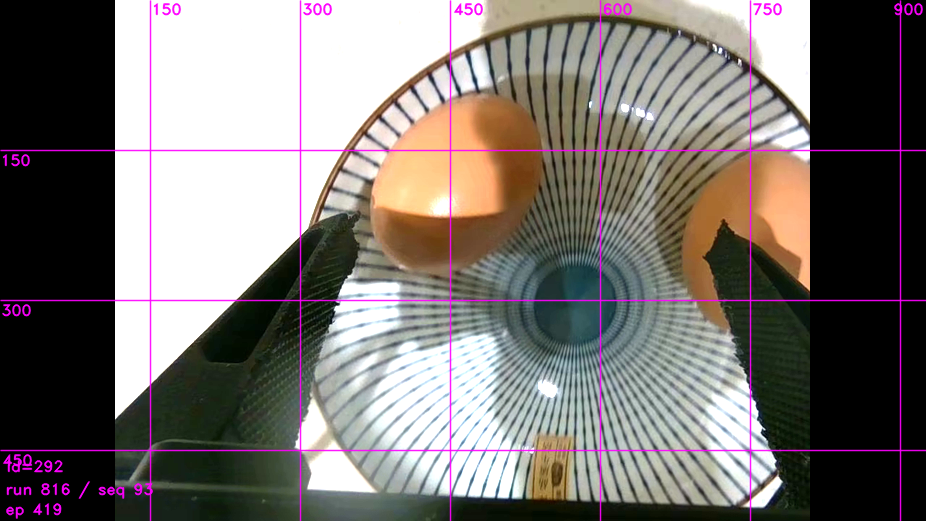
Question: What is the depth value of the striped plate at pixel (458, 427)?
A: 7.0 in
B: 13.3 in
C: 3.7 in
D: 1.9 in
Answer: A

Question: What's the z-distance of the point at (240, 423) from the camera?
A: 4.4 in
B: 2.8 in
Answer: B

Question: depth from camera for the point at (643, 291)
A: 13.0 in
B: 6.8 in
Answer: B

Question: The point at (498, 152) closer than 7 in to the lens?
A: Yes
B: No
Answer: A

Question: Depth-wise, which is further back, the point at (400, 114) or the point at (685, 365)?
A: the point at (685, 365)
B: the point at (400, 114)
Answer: A

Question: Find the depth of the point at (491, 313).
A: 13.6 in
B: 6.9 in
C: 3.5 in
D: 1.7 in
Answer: B

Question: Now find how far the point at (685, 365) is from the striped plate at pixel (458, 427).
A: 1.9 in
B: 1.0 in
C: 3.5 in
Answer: C

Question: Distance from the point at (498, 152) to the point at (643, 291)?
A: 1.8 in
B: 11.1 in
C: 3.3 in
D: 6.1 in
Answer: C

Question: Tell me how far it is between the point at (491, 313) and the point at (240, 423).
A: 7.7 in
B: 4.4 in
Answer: B

